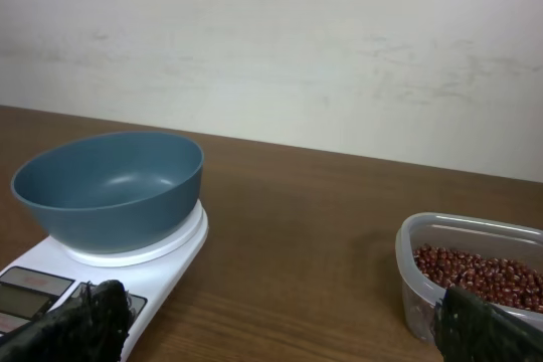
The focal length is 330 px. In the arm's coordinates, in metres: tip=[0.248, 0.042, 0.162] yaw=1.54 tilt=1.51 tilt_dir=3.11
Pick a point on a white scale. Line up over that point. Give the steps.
White scale: pixel (38, 282)
Going straight down, the gripper lands: below the picture
Error right in the picture ≈ -0.216 m
Error up in the picture ≈ 0.141 m
Picture right, in the arm's axes = (cos(yaw), sin(yaw)) = (cos(1.54), sin(1.54)) = (0.031, 1.000)
Picture up, in the arm's axes = (-sin(yaw), cos(yaw)) = (-1.000, 0.031)
Move = error right × picture right + error up × picture up = -0.216 × (0.031, 1.000) + 0.141 × (-1.000, 0.031) = (-0.148, -0.212) m
Goal = tip + move = (0.248, 0.042) + (-0.148, -0.212) = (0.100, -0.170) m
Length of the move = √((-0.148)² + (-0.212)²) = 0.259 m
Already lined up (within 0.02 m)? 0.259 ≥ 0.02, so no
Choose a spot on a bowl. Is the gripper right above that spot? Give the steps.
Bowl: pixel (107, 189)
Going straight down, the gripper lands: below the picture
Error right in the picture ≈ -0.210 m
Error up in the picture ≈ 0.264 m
Picture right, in the arm's axes = (cos(yaw), sin(yaw)) = (cos(1.54), sin(1.54)) = (0.031, 1.000)
Picture up, in the arm's axes = (-sin(yaw), cos(yaw)) = (-1.000, 0.031)
Move = error right × picture right + error up × picture up = -0.210 × (0.031, 1.000) + 0.264 × (-1.000, 0.031) = (-0.271, -0.202) m
Goal = tip + move = (0.248, 0.042) + (-0.271, -0.202) = (-0.023, -0.160) m
Length of the move = √((-0.271)² + (-0.202)²) = 0.338 m
Lined up (within 0.02 m)? 0.338 ≥ 0.02, so no
